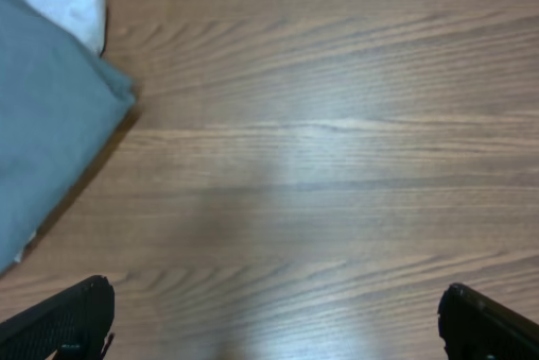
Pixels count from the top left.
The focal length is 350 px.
The grey garment at (13, 131) lies to the gripper's left.
To be level with the grey garment at (13, 131), the gripper must still advance 0.245 m.
